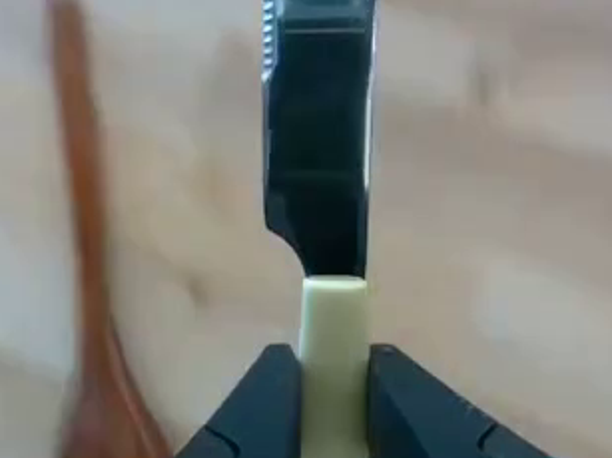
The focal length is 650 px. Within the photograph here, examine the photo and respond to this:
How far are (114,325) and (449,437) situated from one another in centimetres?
15.8

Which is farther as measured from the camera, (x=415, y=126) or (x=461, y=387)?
(x=415, y=126)

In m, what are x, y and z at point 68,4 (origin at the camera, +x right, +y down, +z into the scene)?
(-0.089, -0.083, 0.244)

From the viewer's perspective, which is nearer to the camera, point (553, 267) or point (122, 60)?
point (553, 267)

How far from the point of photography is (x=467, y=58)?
0.738 ft

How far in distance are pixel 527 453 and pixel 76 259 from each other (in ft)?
0.590

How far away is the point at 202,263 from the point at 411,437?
0.146 meters

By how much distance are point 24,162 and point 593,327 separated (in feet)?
0.645

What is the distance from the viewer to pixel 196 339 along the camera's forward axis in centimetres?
20.7

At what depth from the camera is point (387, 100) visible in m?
0.223

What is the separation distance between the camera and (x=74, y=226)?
22.1 centimetres

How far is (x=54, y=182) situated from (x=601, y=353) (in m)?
0.187

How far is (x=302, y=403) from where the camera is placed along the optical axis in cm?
9.2

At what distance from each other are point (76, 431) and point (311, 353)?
13.7 centimetres

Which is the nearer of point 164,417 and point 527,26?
point 164,417

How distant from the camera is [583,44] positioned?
0.223 m

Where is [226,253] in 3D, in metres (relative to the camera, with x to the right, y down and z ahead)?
(-0.026, 0.008, 0.214)

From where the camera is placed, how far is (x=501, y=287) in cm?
20.4

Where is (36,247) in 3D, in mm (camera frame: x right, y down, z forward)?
(-92, 7, 220)

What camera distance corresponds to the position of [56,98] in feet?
0.769

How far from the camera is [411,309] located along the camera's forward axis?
204 mm
